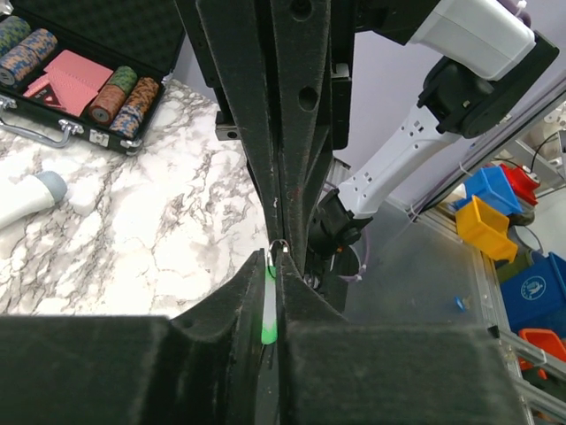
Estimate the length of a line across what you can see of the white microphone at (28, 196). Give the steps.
Physical size ≈ 4.4 cm
Endpoints: (22, 180), (35, 212)
Size in pixels = √((35 - 22)² + (212 - 180)²) = 35 px
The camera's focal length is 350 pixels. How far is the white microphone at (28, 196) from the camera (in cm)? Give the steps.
Distance = focal length × physical size / size in pixels = 350 × 4.4 / 35 = 44.0 cm
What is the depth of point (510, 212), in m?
1.03
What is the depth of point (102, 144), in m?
0.58
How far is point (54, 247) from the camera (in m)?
0.46
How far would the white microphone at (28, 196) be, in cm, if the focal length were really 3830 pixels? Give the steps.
Distance = focal length × physical size / size in pixels = 3830 × 4.4 / 35 = 481.5 cm
